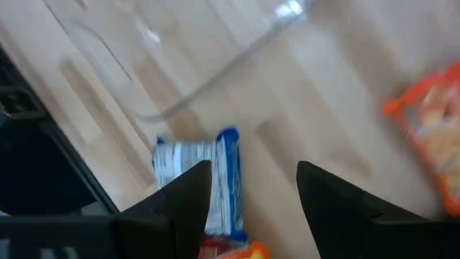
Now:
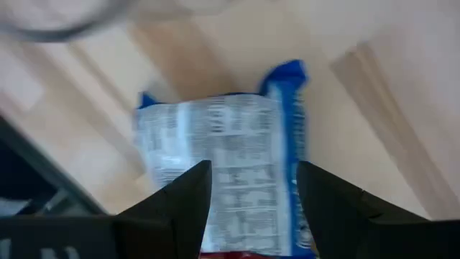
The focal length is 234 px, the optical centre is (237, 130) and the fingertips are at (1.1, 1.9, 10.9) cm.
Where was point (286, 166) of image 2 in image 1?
[229, 176]
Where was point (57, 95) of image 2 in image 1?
[111, 138]
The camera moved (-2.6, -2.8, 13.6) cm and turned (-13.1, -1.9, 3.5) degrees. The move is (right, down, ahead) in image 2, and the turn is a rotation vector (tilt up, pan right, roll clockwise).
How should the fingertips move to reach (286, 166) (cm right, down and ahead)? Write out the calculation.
Same point in image 1: (229, 176)
Lens distortion: small
With the camera's turn undone = (229, 176) rotated by (13.1, 1.9, -3.5) degrees = (238, 122)
Shift in x = 238 − 286 = -48 px
Pixels from centre = 238 − 237 = 1 px
Depth = (focal length × move right − pixels from centre × move ahead) ÷ shift = (234 × (-2.6) − 1 × 13.6) ÷ (-48) = (-608.4 − 13.6) ÷ (-48) = -622 ÷ (-48) = 13.0 cm
Right of the camera = (x − centre x) × depth ÷ focal length = (286 − 237) × 13.0 ÷ 234 = 2.7 cm
Down from the camera = (y − centre y) × depth ÷ focal length = (166 − 130) × 13.0 ÷ 234 = 2.0 cm
From the fingertips = (right, down, depth) − fingertips = (2.7, 2.0, 13.0) − (1.1, 1.9, 10.9) = (1.6, 0.1, 2.1) cm
Between the fingers? no
